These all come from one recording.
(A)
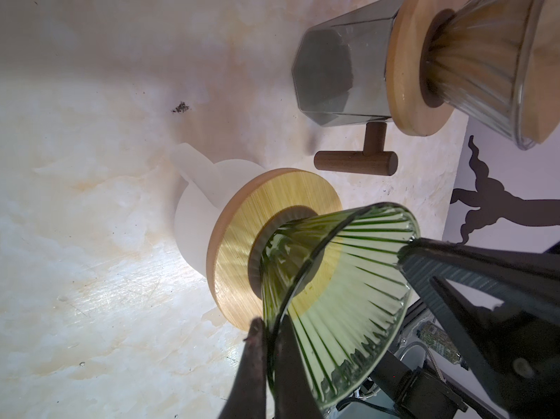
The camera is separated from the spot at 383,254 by 0.140 metres.
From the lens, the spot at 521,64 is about 0.111 metres away.
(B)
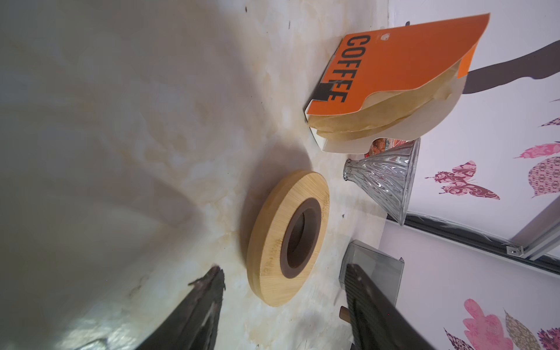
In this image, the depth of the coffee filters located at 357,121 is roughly 0.168 metres.
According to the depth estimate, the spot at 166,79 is 0.084 metres from the camera.
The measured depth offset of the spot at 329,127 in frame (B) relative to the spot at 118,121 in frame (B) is 0.101 metres.
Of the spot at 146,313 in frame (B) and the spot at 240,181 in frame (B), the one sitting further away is the spot at 240,181 in frame (B).
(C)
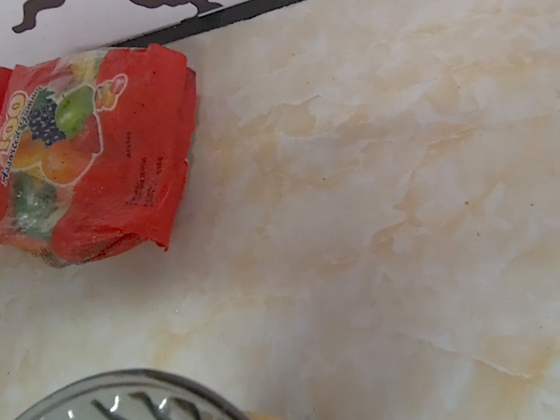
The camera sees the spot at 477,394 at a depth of 0.238 metres.
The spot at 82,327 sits 0.338 metres from the camera.
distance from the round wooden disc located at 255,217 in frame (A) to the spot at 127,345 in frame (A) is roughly 0.178 metres
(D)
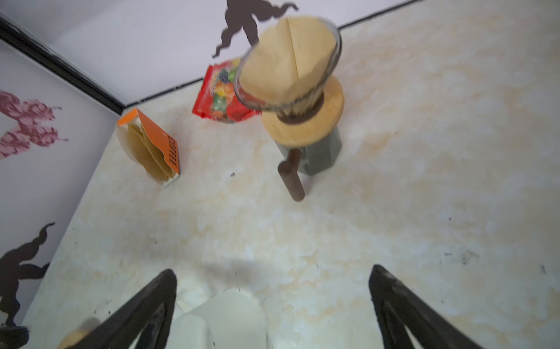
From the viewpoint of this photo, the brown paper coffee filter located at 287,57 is 0.218 metres away.
